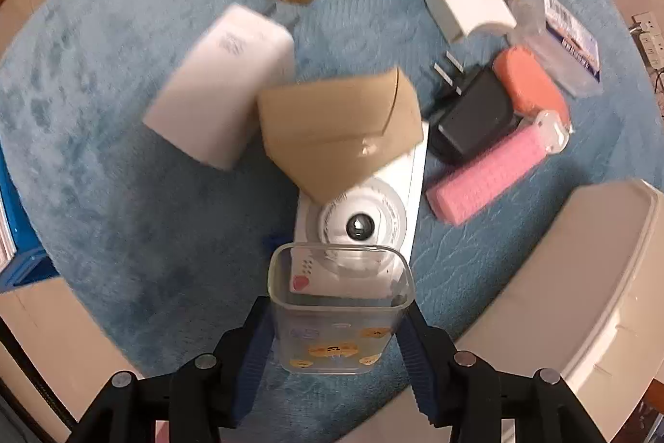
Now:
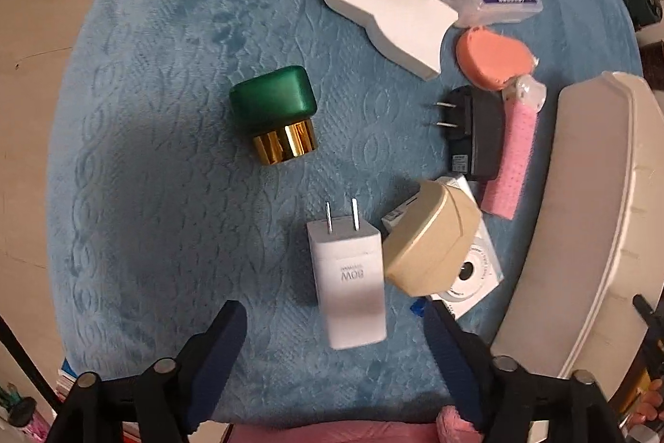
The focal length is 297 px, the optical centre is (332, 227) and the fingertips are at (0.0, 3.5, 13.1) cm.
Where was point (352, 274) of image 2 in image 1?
[229, 45]
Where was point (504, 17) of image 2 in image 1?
[562, 69]
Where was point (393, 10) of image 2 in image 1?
out of view
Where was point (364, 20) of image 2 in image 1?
out of view
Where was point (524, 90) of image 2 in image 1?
[544, 119]
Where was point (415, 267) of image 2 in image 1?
[297, 115]
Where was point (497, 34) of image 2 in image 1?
[545, 73]
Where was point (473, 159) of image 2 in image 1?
[450, 115]
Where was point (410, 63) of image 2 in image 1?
[445, 16]
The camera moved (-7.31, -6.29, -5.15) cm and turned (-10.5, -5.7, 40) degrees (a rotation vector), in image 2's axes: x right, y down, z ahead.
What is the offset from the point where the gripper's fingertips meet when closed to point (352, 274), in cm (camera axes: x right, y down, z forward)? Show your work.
Match in image 1: (229, 45)
Lens distortion: too large to triangulate
Depth by eye ≈ 13.4 cm
Right of the camera = (x - centre x) · depth / focal length = (352 - 332) · 13.4 / 297 = 0.9 cm
Down from the camera = (y - centre y) · depth / focal length = (274 - 227) · 13.4 / 297 = 2.1 cm
Offset = (right, down, depth) - fingertips = (0.9, 2.1, 13.4) - (0.0, 3.5, 13.1) = (0.9, -1.4, 0.3) cm
Between the fingers? maybe
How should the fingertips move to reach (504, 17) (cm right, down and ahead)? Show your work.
Match in image 1: (562, 69)
Lens distortion: too large to triangulate
Depth by eye ≈ 15.5 cm
Right of the camera ≈ 13.2 cm
Down from the camera ≈ -16.1 cm
Offset = (right, down, depth) - fingertips = (13.2, -16.1, 15.5) - (0.0, 3.5, 13.1) = (13.2, -19.6, 2.4) cm
Between the fingers? no
